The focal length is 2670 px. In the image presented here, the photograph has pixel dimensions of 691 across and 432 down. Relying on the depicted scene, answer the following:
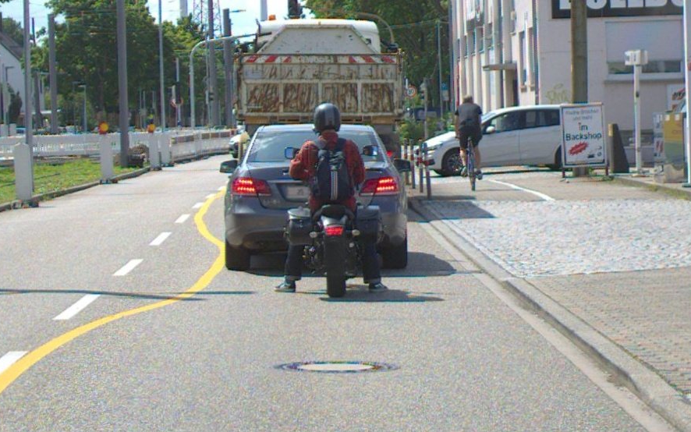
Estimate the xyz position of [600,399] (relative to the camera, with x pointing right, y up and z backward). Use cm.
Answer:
(138, -99, -1448)

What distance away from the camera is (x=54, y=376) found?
15769 millimetres

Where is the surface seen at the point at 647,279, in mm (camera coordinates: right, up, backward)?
(2641, -553, -23380)

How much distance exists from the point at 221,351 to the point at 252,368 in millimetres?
1384

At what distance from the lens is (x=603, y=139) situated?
5251 cm

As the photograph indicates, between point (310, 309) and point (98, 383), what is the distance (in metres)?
6.30

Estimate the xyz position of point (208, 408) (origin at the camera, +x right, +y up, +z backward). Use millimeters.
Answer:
(-709, -990, -13901)

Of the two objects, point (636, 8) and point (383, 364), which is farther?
point (636, 8)

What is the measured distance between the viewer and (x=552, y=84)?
7180 centimetres

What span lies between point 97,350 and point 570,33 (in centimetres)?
5086

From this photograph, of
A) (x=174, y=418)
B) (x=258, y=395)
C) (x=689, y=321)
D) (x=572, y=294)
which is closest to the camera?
(x=174, y=418)

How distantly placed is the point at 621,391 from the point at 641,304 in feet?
18.8

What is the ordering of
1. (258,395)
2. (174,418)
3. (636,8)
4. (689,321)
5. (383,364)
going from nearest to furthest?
(174,418)
(258,395)
(383,364)
(689,321)
(636,8)

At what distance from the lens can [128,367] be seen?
16.3 metres

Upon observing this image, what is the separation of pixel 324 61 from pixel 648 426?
26.9 meters

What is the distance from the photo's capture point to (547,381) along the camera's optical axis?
15.4 meters

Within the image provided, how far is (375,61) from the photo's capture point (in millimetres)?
39427

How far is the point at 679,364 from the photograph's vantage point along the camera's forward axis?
15.6m

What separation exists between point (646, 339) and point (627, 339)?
155 millimetres

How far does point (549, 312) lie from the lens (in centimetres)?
2089

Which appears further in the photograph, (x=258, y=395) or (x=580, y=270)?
(x=580, y=270)

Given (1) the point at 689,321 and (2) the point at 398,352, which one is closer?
(2) the point at 398,352

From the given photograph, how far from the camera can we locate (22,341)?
18.4 m
